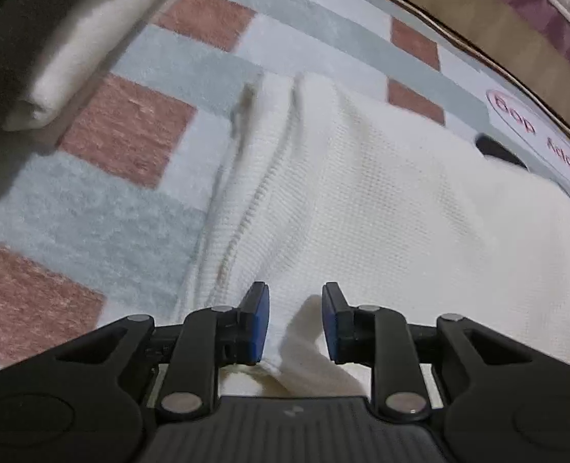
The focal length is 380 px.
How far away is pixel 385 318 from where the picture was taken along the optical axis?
0.355 feet

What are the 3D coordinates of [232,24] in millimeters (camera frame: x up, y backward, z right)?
(168, -280, -44)

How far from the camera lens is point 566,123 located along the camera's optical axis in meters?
0.51

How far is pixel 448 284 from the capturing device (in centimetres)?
19.4

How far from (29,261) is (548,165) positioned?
0.54 metres

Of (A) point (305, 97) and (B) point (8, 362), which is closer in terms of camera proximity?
(B) point (8, 362)

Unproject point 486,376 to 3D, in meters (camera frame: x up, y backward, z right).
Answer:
(-0.030, -0.067, 0.041)

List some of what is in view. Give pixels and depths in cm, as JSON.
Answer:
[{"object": "white garment", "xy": [390, 205], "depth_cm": 19.4}]

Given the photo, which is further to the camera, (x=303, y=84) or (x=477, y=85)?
(x=477, y=85)

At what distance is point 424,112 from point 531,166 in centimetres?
17.4

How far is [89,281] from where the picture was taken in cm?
17.2

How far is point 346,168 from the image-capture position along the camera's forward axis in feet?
0.63

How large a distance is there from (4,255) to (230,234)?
119 millimetres

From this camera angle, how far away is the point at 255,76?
10.48 inches

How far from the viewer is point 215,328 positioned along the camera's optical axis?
97 millimetres

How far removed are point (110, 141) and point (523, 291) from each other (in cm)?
27.0

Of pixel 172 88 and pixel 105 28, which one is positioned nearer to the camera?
pixel 105 28

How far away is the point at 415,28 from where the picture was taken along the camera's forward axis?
1.325 feet
